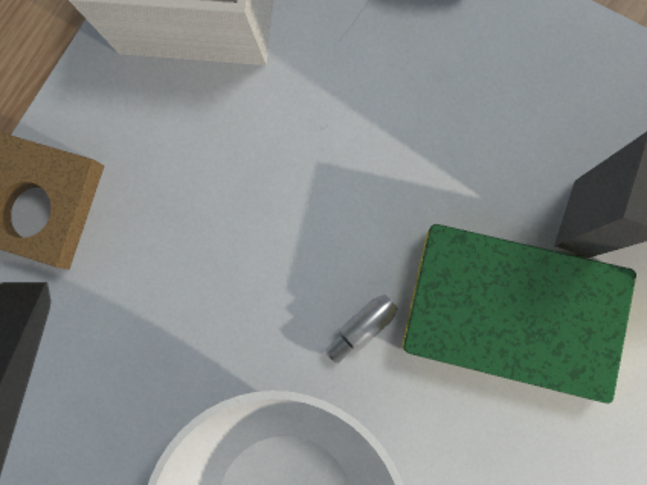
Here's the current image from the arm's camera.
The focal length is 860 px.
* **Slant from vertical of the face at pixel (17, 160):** 90 degrees
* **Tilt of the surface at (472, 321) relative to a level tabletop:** 0 degrees
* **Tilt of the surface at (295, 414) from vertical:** 27 degrees
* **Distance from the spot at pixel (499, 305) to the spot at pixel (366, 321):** 0.070 meters
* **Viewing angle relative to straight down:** 6 degrees
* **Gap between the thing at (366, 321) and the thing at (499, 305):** 0.006 meters
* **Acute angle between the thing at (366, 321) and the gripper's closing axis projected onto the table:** 43 degrees
